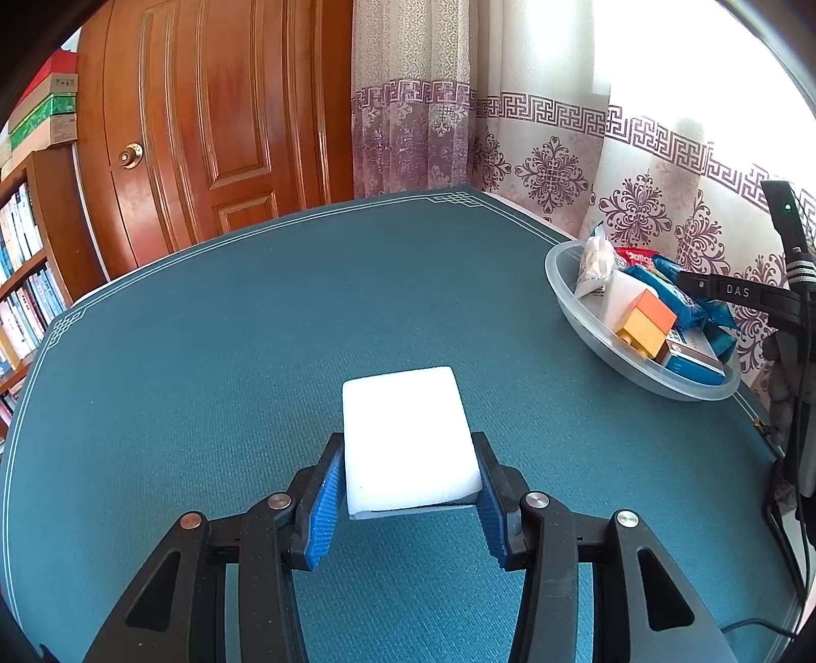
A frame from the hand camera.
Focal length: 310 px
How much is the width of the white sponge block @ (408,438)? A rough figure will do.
Around 2 in across.
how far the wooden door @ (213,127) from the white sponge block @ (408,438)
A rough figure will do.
Close to 37 in.
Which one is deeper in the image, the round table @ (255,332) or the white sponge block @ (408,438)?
My answer is the round table.
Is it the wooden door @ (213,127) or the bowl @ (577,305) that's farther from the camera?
The wooden door, by depth.
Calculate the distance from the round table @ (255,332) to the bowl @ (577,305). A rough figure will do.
Looks like 10 in.
